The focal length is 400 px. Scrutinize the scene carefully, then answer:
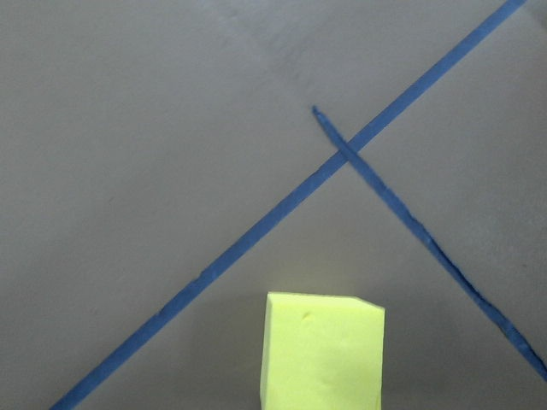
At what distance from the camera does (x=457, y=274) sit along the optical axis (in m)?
0.274

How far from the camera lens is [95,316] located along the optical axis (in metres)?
0.252

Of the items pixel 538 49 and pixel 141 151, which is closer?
pixel 141 151

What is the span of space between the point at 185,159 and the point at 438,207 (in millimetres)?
178

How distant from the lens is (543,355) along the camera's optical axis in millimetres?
271

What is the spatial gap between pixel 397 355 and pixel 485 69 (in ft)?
0.715

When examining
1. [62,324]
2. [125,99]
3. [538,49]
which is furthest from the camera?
[538,49]

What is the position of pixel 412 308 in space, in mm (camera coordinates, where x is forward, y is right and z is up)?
(268, 93, -69)

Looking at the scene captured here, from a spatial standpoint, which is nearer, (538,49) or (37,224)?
(37,224)

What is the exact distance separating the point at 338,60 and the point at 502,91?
124mm

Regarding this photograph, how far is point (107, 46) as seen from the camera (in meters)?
0.275

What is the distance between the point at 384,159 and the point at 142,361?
0.688 feet

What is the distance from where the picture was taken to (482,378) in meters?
0.266

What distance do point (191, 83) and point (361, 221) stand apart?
152mm

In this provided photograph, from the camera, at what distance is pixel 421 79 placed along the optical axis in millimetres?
290

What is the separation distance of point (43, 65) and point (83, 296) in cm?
15.9

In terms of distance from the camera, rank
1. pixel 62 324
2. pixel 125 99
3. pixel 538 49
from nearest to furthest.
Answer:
1. pixel 62 324
2. pixel 125 99
3. pixel 538 49

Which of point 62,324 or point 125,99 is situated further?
point 125,99

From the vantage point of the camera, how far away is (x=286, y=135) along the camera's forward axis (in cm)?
27.7

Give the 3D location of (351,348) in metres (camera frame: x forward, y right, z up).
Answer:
(0.203, 0.040, -0.072)

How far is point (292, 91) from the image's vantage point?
0.282 meters

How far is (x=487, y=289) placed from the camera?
0.274 metres

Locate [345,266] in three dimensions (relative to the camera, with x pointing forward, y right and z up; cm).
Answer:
(26.9, 4.9, -4.0)
